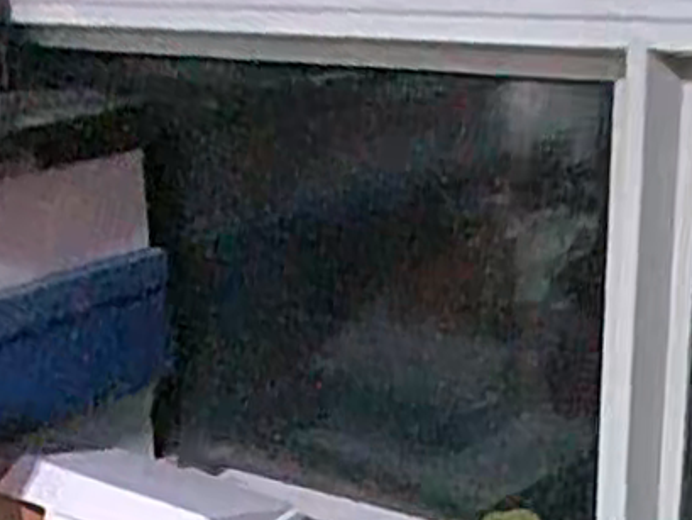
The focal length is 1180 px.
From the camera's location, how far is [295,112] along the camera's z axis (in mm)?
1121

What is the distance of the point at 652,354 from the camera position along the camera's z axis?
1143 millimetres

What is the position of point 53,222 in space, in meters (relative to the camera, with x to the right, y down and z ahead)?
(-0.255, -0.032, 1.049)

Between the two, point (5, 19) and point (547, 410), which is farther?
point (547, 410)

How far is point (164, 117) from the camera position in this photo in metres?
1.15

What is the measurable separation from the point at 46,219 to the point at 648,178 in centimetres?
51.3

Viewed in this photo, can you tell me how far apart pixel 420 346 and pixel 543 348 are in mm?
143

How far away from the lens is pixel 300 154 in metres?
1.16

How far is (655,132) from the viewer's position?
34.41 inches

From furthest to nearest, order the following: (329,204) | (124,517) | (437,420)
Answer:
(437,420) → (329,204) → (124,517)

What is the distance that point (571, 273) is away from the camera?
1.19m

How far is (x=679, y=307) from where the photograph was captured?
1066mm

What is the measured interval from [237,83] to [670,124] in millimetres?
423

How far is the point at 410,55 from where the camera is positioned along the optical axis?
926mm

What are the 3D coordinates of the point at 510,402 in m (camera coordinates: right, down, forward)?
(0.185, 0.160, 1.311)

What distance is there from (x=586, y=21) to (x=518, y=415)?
60.8cm

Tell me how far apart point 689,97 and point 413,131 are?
13.34 inches

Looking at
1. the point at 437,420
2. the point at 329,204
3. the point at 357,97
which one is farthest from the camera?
the point at 437,420

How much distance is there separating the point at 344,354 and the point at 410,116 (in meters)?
0.36

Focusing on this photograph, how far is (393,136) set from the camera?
1.11 metres

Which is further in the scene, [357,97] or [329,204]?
[329,204]

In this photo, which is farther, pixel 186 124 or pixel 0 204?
pixel 186 124

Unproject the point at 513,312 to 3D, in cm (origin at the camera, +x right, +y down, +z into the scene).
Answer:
(18.0, 5.6, 125.3)
